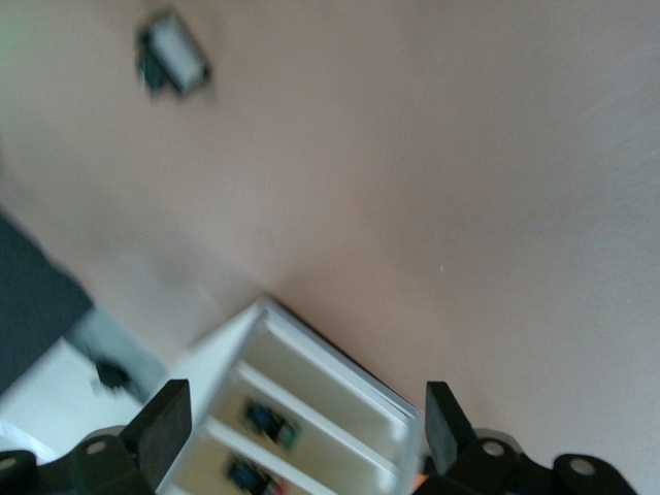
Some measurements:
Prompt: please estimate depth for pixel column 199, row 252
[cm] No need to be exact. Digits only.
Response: 50

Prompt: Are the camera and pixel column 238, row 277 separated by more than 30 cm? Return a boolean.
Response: true

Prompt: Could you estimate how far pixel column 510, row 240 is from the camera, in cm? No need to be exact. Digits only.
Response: 31

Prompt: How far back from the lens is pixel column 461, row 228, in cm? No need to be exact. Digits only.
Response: 32

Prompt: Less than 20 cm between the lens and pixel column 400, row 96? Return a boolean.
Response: false

